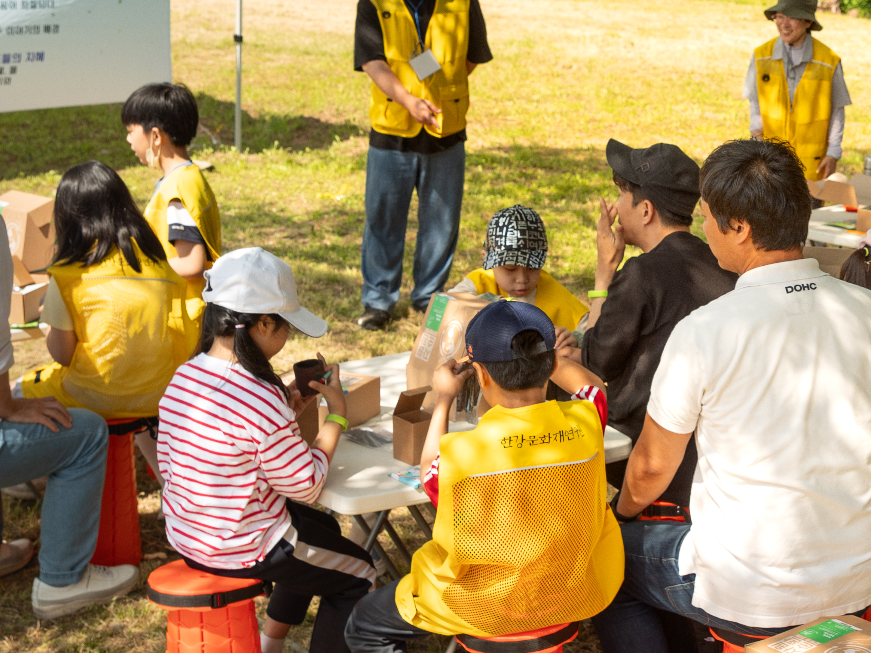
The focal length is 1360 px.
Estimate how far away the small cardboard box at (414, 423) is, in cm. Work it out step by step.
Opposite edges: (425, 388), (409, 464)
True size ≈ 21.3 cm
Size in the image = √((425 − 409)² + (464 − 388)²) = 78 px
Distance = focal length × true size / size in the image = 1360 × 21.3 / 78 = 371.4 cm
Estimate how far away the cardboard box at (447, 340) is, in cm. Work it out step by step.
Opposite edges: (465, 292), (409, 389)
True size ≈ 31.4 cm
Size in the image = √((465 − 409)² + (389 − 292)²) = 112 px
Distance = focal length × true size / size in the image = 1360 × 31.4 / 112 = 381.3 cm
